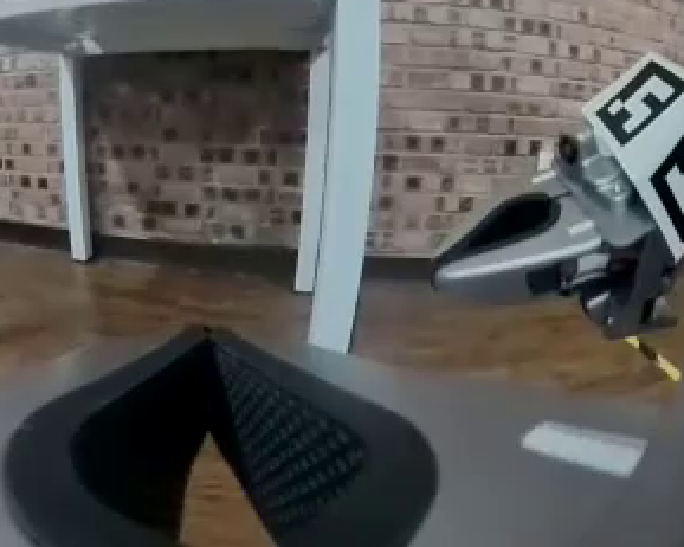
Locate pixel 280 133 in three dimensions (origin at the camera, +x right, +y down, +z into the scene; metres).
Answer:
(-0.159, -0.390, 0.961)

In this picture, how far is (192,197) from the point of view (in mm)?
1002

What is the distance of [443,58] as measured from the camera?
0.95 metres

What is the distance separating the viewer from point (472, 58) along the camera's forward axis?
96.7 centimetres

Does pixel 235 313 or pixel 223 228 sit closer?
pixel 235 313

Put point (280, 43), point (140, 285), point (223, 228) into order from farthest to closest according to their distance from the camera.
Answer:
1. point (223, 228)
2. point (140, 285)
3. point (280, 43)

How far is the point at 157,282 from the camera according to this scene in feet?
3.21

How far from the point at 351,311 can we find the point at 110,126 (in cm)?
90.0

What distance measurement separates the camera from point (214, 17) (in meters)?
0.45

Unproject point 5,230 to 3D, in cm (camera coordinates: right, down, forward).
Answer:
(-119.9, -6.9, 93.7)

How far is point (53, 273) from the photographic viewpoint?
0.88m

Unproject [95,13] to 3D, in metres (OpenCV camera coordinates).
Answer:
(-0.344, -0.376, 0.342)

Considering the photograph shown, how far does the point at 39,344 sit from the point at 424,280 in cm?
110.1

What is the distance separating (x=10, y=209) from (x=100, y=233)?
39.7 centimetres

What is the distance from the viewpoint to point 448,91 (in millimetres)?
997

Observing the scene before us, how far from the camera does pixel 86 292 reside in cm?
84.7

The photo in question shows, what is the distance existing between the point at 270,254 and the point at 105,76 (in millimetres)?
766

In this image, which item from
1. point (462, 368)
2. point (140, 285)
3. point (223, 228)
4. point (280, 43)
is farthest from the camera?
point (223, 228)

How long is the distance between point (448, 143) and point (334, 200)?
2.453 ft

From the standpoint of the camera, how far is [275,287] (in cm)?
108.6

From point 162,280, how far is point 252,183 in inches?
15.88

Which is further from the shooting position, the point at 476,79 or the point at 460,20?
the point at 476,79
